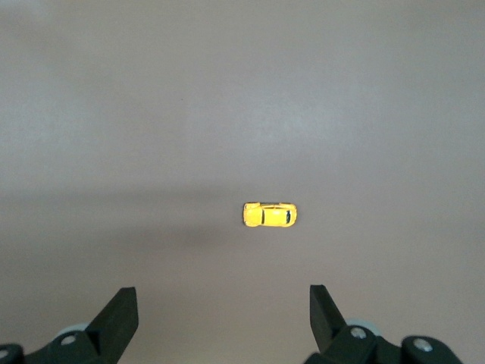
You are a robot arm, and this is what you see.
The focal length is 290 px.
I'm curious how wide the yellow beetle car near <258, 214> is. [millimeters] about 46 millimeters
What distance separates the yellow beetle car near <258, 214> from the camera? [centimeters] about 57.6 centimeters
